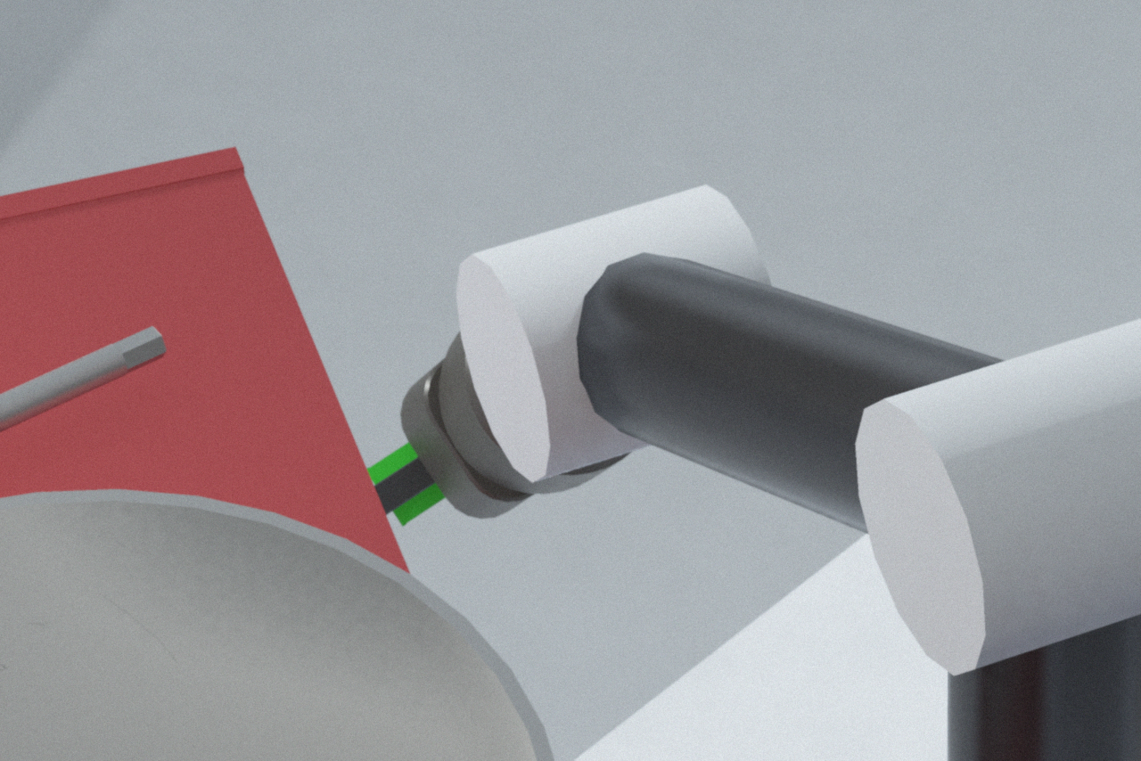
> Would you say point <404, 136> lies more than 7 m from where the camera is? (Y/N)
N.
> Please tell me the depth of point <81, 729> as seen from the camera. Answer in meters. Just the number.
0.96
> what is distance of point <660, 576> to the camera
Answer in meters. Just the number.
2.95
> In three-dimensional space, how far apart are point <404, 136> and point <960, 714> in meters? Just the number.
1.98
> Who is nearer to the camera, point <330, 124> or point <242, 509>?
point <242, 509>
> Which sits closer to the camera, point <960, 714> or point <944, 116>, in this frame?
point <960, 714>
